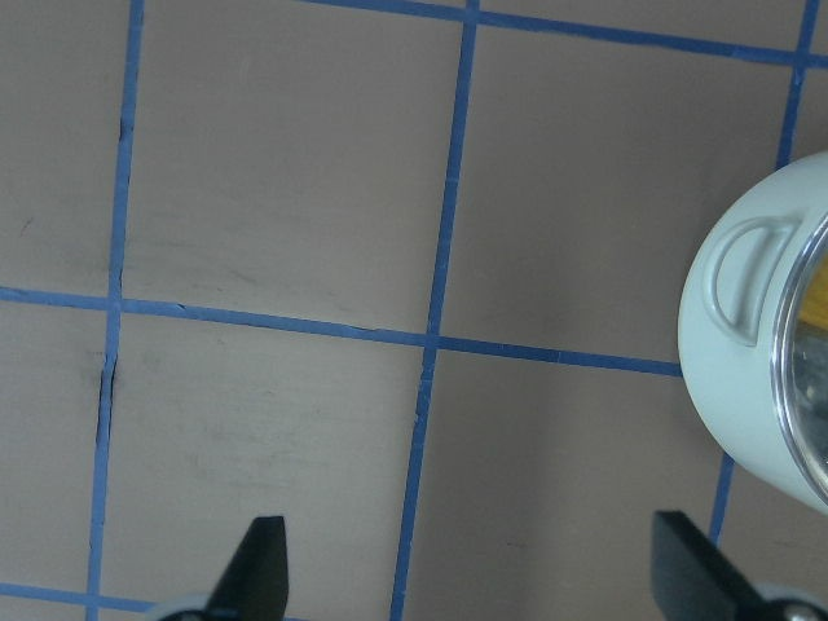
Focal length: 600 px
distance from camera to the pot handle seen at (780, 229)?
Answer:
Approximately 34.0 cm
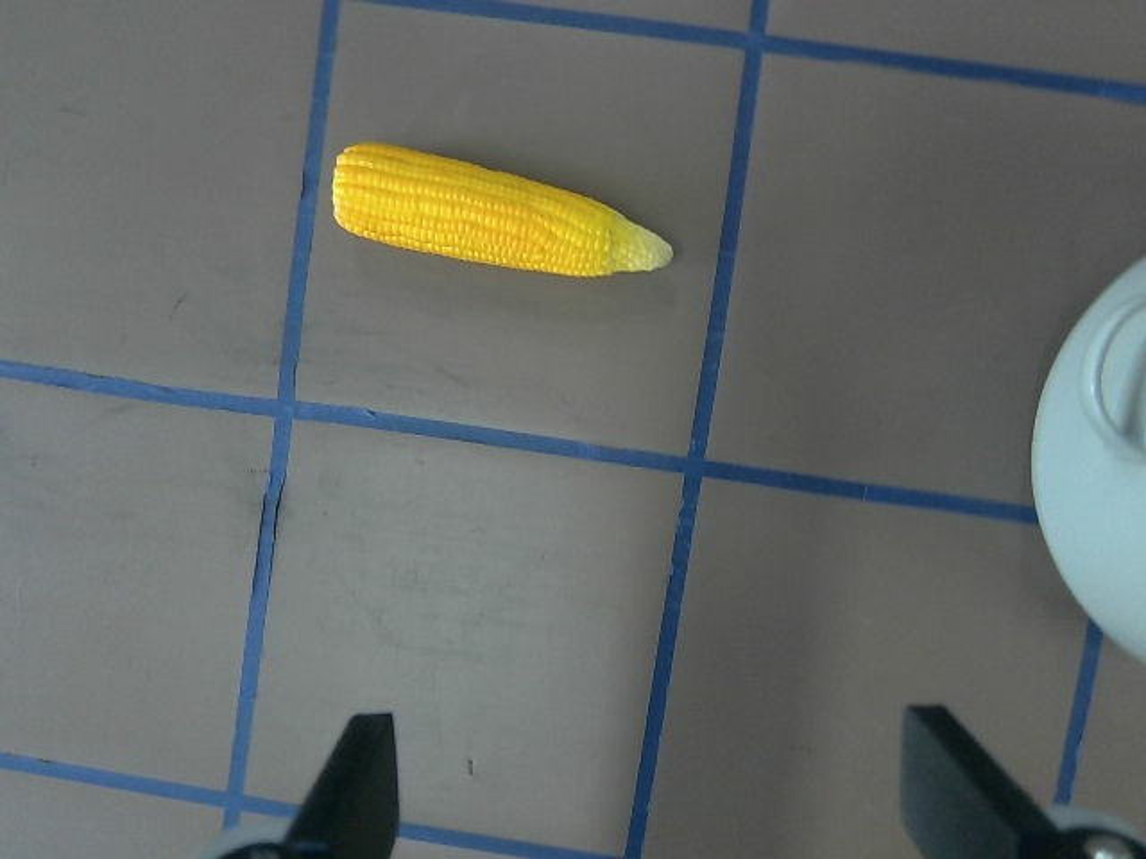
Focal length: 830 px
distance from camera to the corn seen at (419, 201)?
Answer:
Approximately 43.1 cm
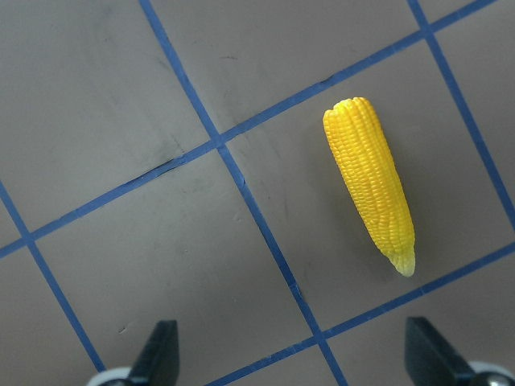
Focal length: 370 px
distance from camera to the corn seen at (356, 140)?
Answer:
Approximately 34.5 cm
